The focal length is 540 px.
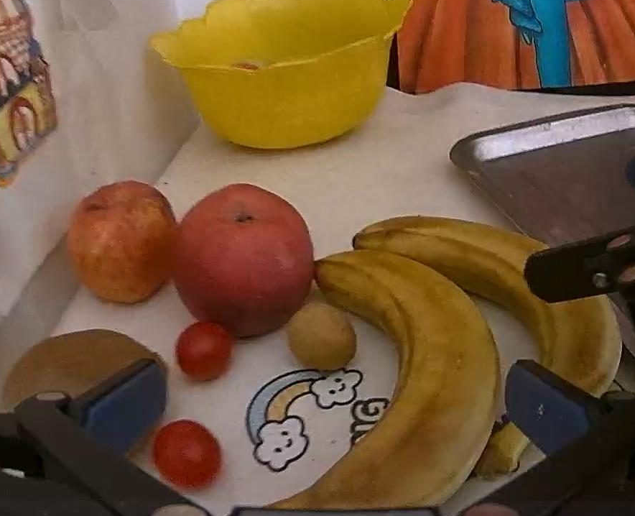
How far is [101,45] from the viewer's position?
346 mm

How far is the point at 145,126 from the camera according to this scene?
419mm

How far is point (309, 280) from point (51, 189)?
0.160m

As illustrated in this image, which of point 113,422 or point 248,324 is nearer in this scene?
point 113,422

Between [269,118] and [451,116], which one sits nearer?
[269,118]

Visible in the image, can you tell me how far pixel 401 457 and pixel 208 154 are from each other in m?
0.357

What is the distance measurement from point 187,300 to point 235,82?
0.199 metres

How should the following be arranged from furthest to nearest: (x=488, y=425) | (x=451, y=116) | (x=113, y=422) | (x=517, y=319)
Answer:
(x=451, y=116) → (x=517, y=319) → (x=488, y=425) → (x=113, y=422)

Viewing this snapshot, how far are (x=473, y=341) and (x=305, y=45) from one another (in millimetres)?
407

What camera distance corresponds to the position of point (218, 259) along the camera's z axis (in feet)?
0.733

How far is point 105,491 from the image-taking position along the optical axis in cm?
6.7

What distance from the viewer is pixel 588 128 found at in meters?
0.375

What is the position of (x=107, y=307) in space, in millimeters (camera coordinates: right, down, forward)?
(-115, 28, 276)

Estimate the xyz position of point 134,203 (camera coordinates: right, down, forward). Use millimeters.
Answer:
(-95, -28, 264)

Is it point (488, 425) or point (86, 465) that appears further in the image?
point (488, 425)

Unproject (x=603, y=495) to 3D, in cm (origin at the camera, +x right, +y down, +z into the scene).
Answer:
(3.7, 3.2, 5.8)

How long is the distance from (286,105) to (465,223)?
0.627 feet

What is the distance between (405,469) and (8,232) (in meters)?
0.213

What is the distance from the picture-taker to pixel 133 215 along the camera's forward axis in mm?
256

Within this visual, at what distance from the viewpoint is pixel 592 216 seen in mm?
292

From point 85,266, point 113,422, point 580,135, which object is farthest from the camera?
point 580,135

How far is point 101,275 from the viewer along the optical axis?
255 mm

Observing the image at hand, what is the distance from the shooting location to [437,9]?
72.4 cm
